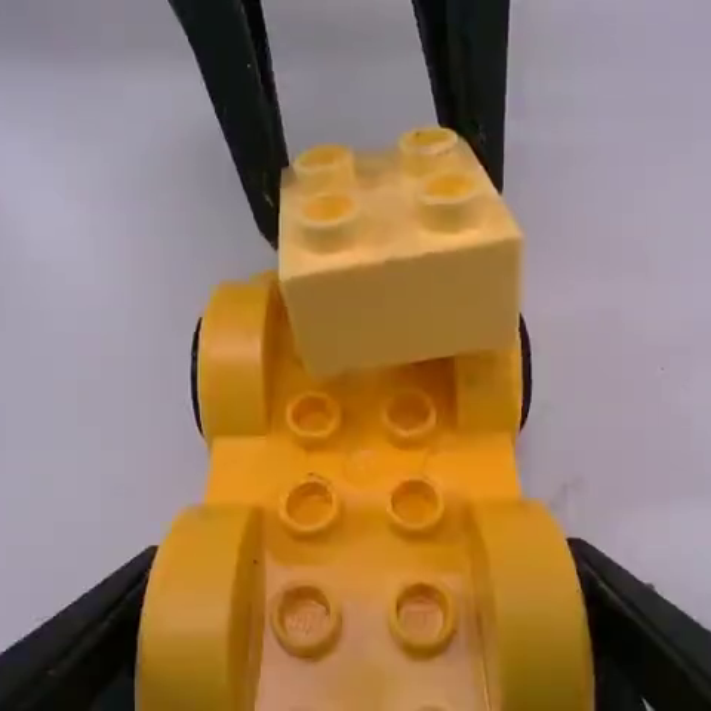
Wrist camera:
Which way, and how far, should the hand shift sideways to be centered on the small yellow block near [402, 240]? Answer: right: 0.4 centimeters
Up or down in the image to point at the small yellow block near [402, 240]? Answer: up
How much approach distance remains between the fingertips and the small yellow block near [402, 240]? Answer: 0.7 centimeters
